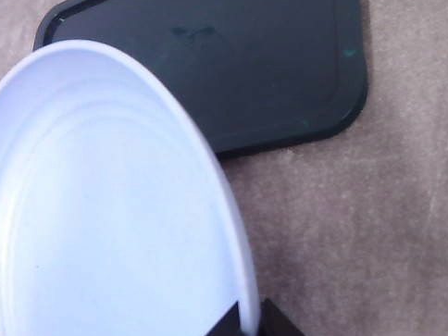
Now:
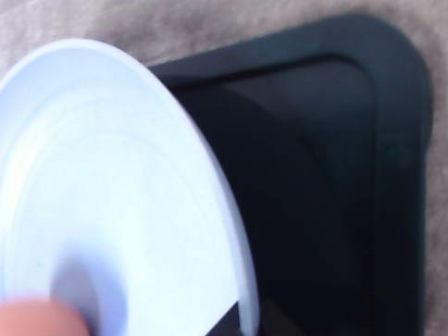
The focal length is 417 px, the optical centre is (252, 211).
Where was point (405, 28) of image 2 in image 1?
out of view
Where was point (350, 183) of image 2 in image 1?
out of view
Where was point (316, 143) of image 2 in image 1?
out of view
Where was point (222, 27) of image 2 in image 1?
out of view
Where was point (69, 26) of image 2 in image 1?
out of view
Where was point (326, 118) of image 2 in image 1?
out of view
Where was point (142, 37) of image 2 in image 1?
out of view
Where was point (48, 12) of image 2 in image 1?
out of view
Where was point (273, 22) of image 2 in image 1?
out of view
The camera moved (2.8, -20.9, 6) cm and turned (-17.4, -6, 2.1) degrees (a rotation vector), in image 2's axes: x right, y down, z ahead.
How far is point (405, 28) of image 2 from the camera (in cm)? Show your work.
In image 1: out of view, so can't triangulate
Estimated depth ~ 11.1 cm
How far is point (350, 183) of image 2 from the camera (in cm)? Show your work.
In image 1: out of view, so can't triangulate
Estimated depth ~ 11.6 cm
